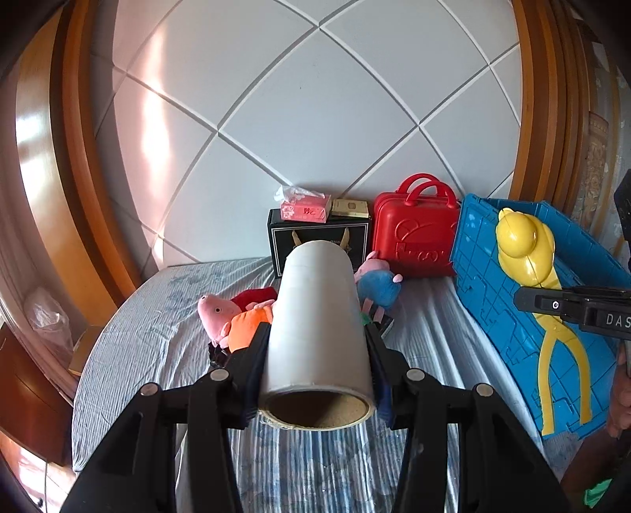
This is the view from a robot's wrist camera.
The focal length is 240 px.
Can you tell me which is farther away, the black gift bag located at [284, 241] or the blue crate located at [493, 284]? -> The black gift bag is more distant.
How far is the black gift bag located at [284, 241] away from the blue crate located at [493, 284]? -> Straight line: 0.532 m.
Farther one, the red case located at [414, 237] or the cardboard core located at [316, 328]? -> The red case lies farther out.
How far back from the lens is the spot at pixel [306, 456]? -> About 0.329 m from the camera.
